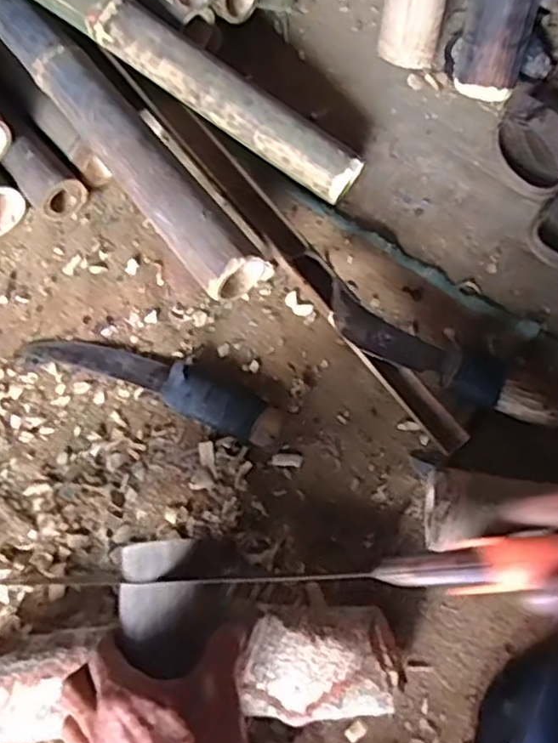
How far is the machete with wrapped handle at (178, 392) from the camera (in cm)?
67.0
